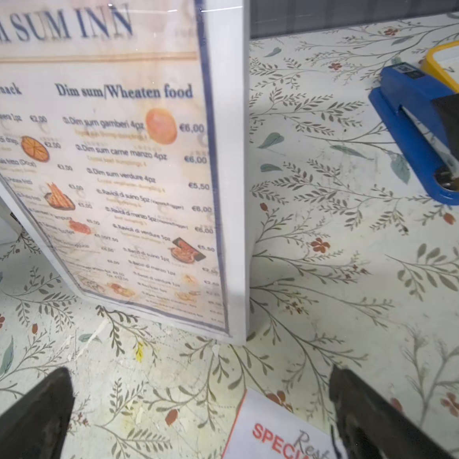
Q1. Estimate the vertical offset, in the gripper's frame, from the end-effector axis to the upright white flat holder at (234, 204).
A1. Up: 0.042 metres

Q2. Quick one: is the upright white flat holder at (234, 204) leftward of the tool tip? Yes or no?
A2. No

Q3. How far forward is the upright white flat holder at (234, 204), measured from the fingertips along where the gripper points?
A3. 0.057 metres

